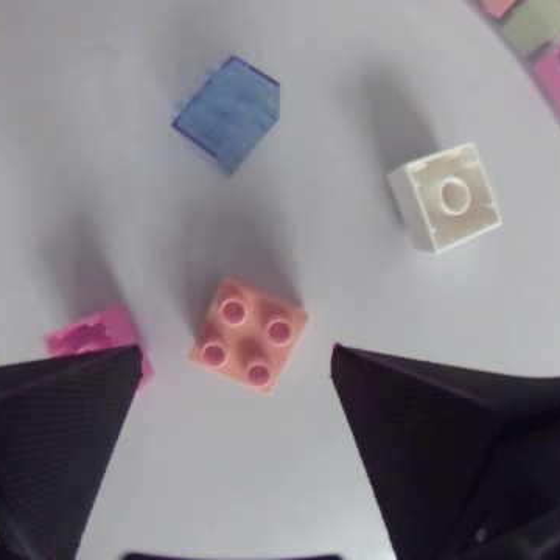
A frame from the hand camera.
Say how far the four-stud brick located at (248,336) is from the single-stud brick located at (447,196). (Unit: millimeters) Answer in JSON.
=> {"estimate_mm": 84}
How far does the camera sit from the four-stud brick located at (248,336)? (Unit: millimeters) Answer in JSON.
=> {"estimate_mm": 114}
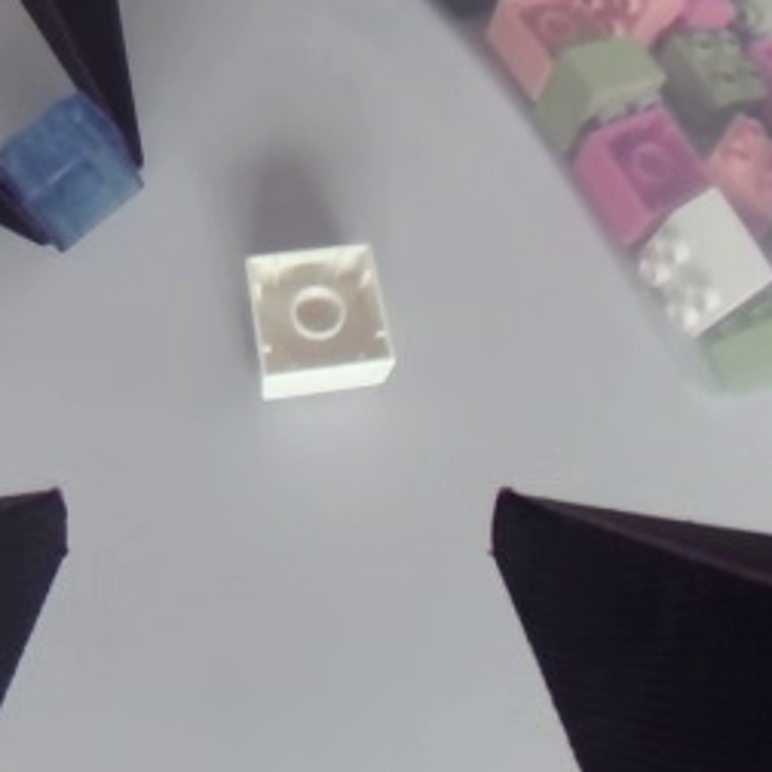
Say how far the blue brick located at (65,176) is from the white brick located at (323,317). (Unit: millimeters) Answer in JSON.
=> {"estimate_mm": 76}
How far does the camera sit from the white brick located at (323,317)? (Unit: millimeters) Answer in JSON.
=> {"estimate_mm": 167}
